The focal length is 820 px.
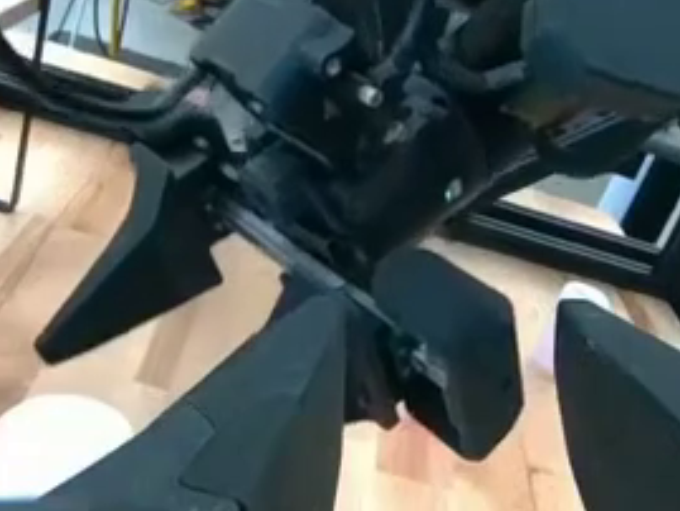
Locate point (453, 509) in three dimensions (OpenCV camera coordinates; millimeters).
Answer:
(58, 127, 420)

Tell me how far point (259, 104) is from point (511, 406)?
0.373 ft

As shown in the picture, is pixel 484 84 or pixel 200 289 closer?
pixel 484 84

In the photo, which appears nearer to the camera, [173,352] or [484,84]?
[484,84]

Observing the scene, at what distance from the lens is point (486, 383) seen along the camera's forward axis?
0.746ft

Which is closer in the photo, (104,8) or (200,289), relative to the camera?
(200,289)

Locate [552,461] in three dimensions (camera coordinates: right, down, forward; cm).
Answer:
(12.3, 11.8, 47.8)

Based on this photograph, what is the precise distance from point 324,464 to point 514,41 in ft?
0.62

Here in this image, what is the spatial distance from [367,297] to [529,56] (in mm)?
84

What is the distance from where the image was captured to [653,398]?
0.248 feet

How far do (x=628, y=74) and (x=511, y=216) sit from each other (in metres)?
0.53

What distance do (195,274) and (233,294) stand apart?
0.712 feet

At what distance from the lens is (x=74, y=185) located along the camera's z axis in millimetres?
584

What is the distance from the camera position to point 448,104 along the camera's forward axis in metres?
0.27

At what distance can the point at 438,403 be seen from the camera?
0.24m

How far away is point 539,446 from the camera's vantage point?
486 mm

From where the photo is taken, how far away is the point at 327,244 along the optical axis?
26.5 cm

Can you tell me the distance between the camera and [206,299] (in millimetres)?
514

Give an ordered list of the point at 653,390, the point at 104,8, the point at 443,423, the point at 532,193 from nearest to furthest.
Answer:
the point at 653,390
the point at 443,423
the point at 532,193
the point at 104,8

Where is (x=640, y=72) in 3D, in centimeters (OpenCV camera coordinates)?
(8.6, -5.2, 22.6)

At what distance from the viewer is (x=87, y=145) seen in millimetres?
642

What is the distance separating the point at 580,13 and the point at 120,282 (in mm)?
176

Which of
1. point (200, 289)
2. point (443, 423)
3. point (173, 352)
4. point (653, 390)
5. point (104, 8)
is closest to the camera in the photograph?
point (653, 390)
